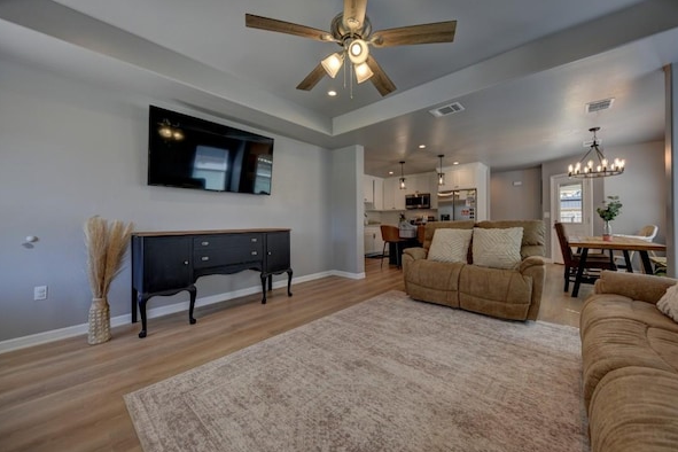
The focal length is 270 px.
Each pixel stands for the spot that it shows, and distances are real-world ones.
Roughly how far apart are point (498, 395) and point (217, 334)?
89.3 inches

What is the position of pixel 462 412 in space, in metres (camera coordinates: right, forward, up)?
(0.67, 1.43, -1.00)

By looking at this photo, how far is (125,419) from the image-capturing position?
4.72 feet

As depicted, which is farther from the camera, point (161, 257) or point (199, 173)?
point (199, 173)

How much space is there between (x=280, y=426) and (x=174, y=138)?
302 cm

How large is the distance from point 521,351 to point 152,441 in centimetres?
243

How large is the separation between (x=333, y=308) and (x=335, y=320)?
43cm

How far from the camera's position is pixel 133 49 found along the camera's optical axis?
2358 mm

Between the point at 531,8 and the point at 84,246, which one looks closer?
the point at 531,8

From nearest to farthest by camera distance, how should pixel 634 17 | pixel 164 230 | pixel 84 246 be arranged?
pixel 634 17
pixel 84 246
pixel 164 230

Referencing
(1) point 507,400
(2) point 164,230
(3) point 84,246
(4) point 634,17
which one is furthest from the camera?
(2) point 164,230

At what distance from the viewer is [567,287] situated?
3778mm

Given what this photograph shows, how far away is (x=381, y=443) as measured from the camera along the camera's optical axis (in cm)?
124

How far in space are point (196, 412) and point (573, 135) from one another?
6015mm

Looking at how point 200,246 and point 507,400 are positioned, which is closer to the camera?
point 507,400

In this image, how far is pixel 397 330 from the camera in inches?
96.6

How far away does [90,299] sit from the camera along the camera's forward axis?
261 centimetres

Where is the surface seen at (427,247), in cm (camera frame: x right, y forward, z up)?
(122, 367, -29)

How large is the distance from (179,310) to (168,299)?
185 millimetres

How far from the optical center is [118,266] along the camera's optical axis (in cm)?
257

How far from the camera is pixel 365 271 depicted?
5460mm

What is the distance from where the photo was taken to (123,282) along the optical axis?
279 centimetres

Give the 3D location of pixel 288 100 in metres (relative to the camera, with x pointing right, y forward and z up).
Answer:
(-0.68, 3.61, 1.71)
